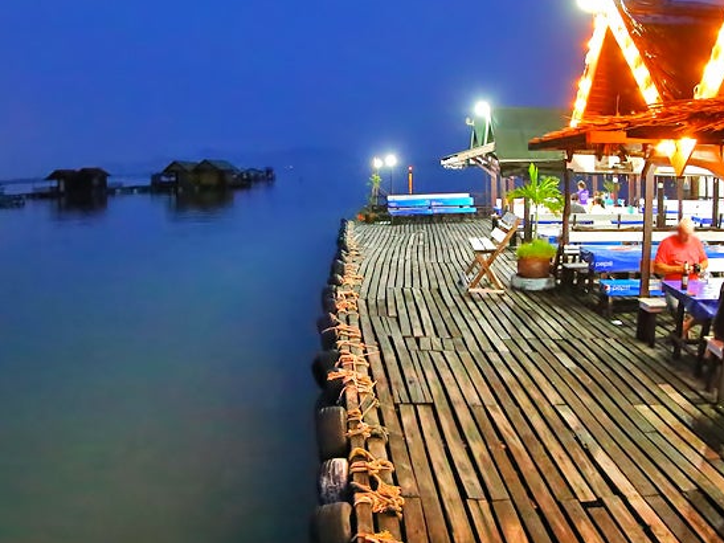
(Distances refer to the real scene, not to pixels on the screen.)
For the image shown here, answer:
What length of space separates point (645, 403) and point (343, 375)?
11.2ft

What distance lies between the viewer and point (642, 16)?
8.03m

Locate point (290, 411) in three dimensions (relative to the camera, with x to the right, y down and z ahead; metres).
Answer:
(-1.55, 3.21, 16.13)

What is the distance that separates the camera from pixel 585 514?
5130 mm

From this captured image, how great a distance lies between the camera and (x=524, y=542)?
4.83 meters

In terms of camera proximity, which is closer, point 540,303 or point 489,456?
point 489,456

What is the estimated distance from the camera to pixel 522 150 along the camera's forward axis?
560 inches

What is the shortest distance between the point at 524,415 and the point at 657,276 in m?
5.80

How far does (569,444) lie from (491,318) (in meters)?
5.42

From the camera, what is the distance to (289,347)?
2248cm

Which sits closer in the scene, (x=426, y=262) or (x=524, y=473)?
(x=524, y=473)

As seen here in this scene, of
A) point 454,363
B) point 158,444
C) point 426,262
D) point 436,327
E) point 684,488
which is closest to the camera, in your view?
point 684,488

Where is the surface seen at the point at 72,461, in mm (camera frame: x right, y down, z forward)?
(-5609, 3753, 14336)

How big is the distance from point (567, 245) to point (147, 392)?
1106 centimetres

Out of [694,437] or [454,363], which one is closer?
[694,437]

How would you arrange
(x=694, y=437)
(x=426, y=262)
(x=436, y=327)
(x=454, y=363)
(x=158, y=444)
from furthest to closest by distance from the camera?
(x=426, y=262), (x=158, y=444), (x=436, y=327), (x=454, y=363), (x=694, y=437)

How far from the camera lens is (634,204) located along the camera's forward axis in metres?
26.3

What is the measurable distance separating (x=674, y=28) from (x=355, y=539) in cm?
696

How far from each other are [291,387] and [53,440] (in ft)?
17.7

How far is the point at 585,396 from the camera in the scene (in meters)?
7.66

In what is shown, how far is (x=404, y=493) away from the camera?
5.67 meters

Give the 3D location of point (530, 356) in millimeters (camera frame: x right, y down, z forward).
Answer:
(2341, 1183, 9342)

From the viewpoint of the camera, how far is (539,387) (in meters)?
8.07
